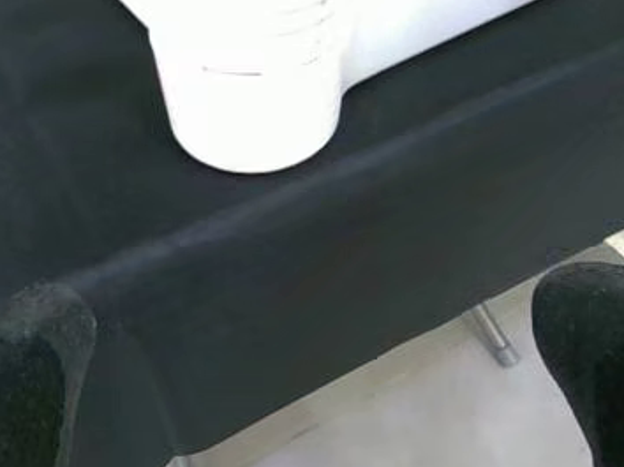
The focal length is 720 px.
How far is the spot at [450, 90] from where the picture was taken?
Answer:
23.8cm
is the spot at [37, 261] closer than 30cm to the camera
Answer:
yep
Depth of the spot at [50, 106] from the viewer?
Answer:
23.8cm
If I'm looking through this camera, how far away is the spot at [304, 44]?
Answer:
18.9cm
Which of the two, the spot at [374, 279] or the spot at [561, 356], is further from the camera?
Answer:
the spot at [374, 279]
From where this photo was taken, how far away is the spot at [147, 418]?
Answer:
24.2cm
